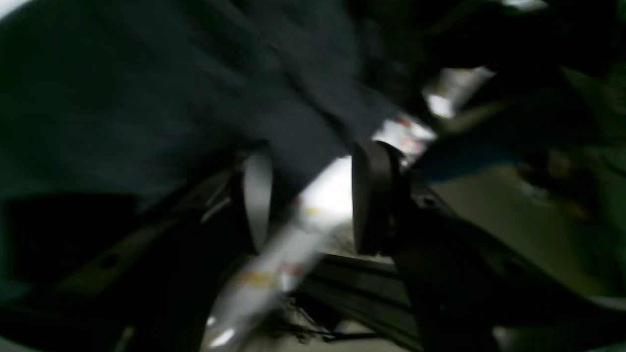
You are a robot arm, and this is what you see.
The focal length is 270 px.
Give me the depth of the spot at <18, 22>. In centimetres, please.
Its depth is about 12.4 centimetres.
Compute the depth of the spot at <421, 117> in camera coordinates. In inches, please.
It's roughly 9.3 inches from the lens.
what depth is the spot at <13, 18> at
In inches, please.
Depth: 4.9 inches.
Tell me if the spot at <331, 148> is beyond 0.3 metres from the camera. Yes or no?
no
